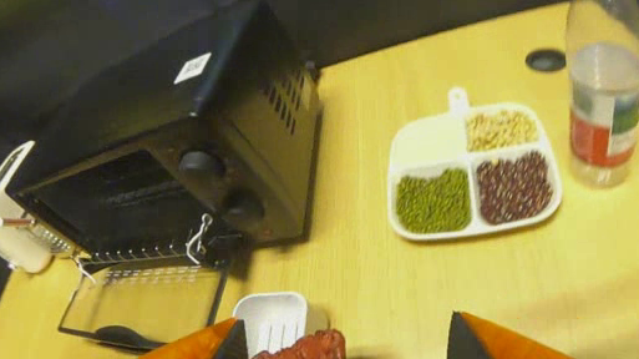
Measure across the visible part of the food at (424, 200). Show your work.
Physical size ≈ 6.7 cm
Opposite edges: (395, 203), (468, 198)
Size in the image = √((468 - 395)² + (203 - 198)²) = 73 px
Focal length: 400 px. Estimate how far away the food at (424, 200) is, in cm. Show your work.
Depth = focal length · physical size / size in the image = 400 · 6.7 / 73 = 36.7 cm
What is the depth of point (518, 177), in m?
0.32
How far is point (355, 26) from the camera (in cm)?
55.4
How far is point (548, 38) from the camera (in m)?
0.46
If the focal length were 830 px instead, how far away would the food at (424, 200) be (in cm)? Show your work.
Depth = focal length · physical size / size in the image = 830 · 6.7 / 73 = 76.2 cm
